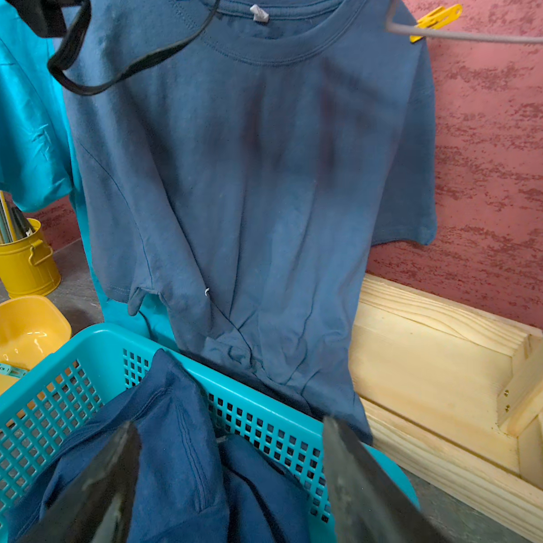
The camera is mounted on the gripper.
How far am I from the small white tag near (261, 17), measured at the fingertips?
12.7 inches
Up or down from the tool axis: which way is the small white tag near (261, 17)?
up
